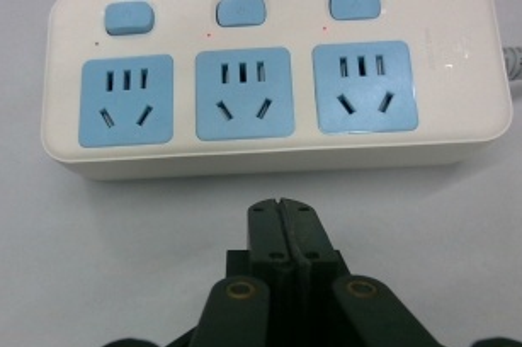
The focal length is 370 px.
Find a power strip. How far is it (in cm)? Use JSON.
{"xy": [211, 87], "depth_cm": 13.1}
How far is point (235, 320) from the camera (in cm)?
6.3
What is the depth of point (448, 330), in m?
0.14
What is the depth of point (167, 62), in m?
0.13
